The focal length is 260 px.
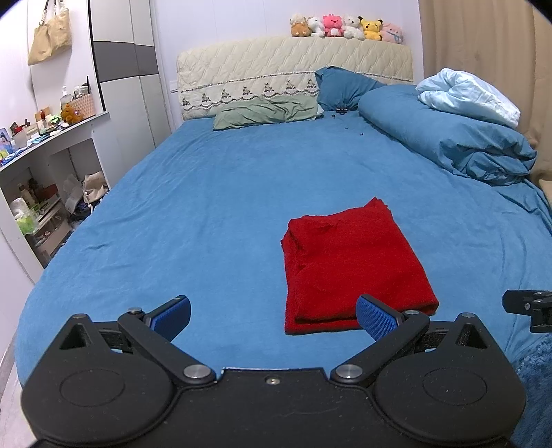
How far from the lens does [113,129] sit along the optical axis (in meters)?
0.973

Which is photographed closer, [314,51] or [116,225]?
[116,225]

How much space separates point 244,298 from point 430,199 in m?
0.511

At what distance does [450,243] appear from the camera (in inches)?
16.09

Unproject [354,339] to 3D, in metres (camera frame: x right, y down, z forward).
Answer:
(0.106, 0.127, 0.293)

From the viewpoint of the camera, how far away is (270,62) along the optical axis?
141.3 cm

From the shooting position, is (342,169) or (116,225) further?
(342,169)

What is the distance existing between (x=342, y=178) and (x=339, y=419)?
27.26 inches

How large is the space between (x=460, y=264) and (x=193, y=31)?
2042 mm

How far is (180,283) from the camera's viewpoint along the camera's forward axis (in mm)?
408

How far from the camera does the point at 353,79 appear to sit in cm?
134.9

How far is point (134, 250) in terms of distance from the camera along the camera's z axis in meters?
0.494

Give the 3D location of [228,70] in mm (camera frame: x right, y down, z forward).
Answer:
(-297, -1163, 1449)

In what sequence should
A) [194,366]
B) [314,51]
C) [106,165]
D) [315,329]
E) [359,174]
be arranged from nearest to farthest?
[194,366] < [315,329] < [359,174] < [106,165] < [314,51]

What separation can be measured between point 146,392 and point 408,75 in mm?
2085

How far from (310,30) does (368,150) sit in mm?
1206

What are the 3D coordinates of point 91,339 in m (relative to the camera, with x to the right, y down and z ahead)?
(-0.063, 0.035, 0.068)

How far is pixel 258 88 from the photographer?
1.512 meters

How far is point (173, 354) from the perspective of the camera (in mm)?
68

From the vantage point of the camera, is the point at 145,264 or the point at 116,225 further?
the point at 116,225

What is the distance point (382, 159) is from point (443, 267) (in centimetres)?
53.0

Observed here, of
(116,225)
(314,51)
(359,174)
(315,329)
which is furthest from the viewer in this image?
(314,51)

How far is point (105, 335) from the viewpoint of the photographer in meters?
0.081
